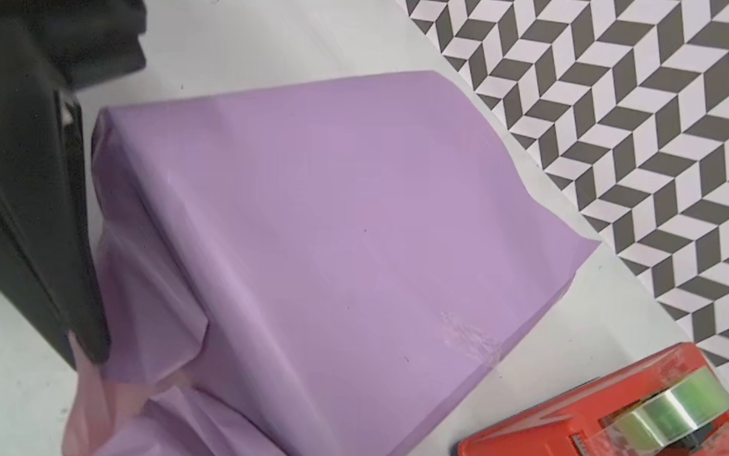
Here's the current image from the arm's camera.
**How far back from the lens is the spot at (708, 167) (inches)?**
Roughly 18.4 in.

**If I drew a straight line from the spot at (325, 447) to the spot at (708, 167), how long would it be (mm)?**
approx 442 mm

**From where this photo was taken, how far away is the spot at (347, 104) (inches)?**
It's about 7.9 in away.

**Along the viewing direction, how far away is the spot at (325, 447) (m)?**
Approximately 0.138 m.

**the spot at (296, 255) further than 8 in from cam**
no

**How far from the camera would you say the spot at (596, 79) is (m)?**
Around 0.482 m.

